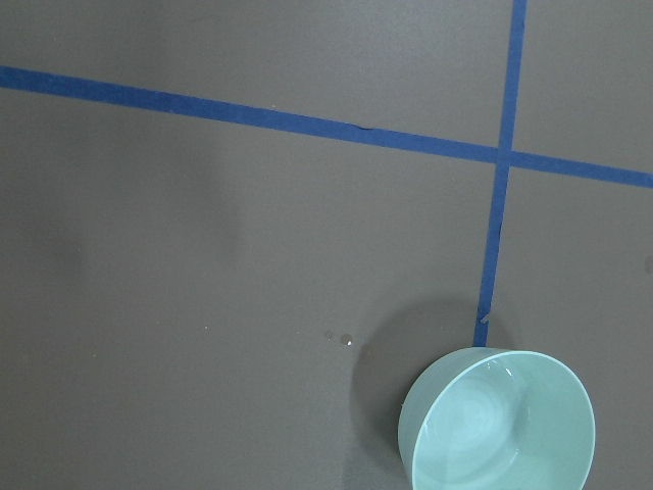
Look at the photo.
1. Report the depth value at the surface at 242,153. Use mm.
256 mm
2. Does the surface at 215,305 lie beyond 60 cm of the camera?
nope
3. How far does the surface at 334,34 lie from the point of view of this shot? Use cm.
26.2 cm
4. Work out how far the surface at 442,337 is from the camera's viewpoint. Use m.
0.298 m
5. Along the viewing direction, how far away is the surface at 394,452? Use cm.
29.7 cm
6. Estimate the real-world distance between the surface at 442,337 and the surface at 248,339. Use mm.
121 mm
